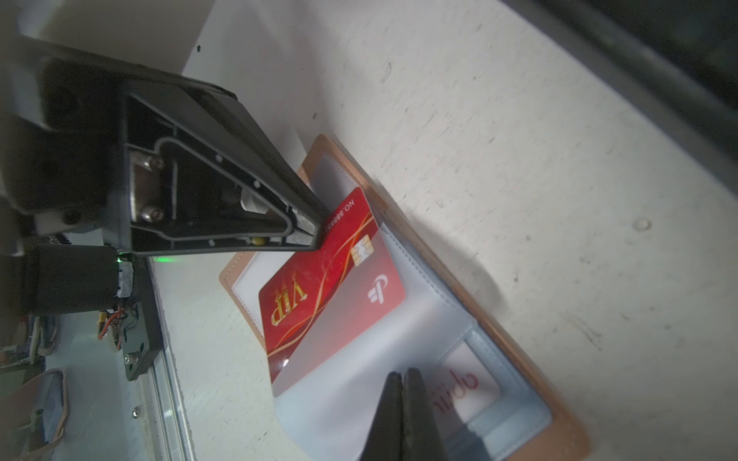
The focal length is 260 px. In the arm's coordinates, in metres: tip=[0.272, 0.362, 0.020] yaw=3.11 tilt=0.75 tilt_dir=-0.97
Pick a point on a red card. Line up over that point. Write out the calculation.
Red card: pixel (347, 272)
Where the gripper would land: (409, 377)
Error right in the image ~ -0.024 m
Error up in the image ~ 0.039 m
Image right, in the arm's axes = (cos(yaw), sin(yaw)) = (cos(3.11), sin(3.11)) = (-1.000, 0.032)
Image up, in the arm's axes = (-sin(yaw), cos(yaw)) = (-0.032, -1.000)
Move = error right * image right + error up * image up = -0.024 * (-1.000, 0.032) + 0.039 * (-0.032, -1.000) = (0.023, -0.040) m
New position = tip + move = (0.272, 0.362) + (0.023, -0.040) = (0.295, 0.322) m
Distance to move = sqrt(0.023**2 + (-0.040)**2) = 0.046 m
Lined up before the move (within 0.02 m)? 0.046 >= 0.02, so no
